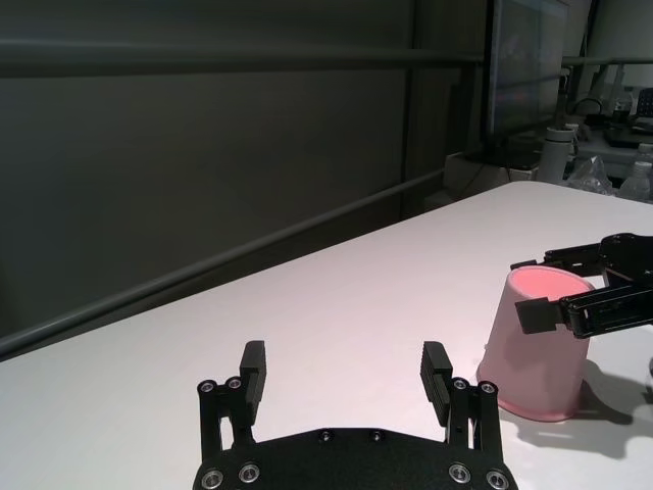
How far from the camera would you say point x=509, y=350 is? about 25.7 cm
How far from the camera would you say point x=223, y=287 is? about 41.8 cm
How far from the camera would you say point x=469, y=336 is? about 34.1 cm
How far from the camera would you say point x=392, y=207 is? about 152.0 cm
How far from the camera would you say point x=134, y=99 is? about 72.9 cm
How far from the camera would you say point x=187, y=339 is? about 33.8 cm
